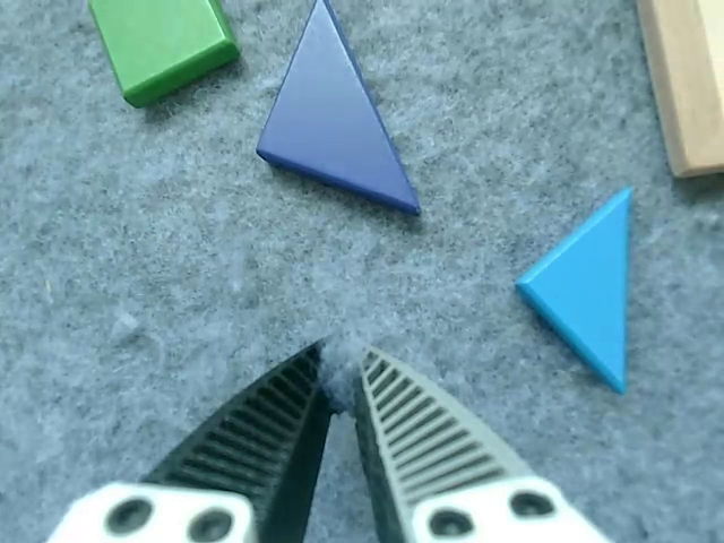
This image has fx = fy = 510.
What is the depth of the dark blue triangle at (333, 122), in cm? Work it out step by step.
Actual size: about 3.2 cm
Edge pixels: (259, 156), (374, 104)
Apparent size = sqrt((374 - 259)^2 + (156 - 104)^2) = 126 px
Distance = focal length * actual size / apparent size = 510 * 3.2 / 126 = 13.0 cm
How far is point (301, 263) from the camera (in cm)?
13.8
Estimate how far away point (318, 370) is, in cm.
11.8
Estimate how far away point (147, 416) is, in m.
0.141
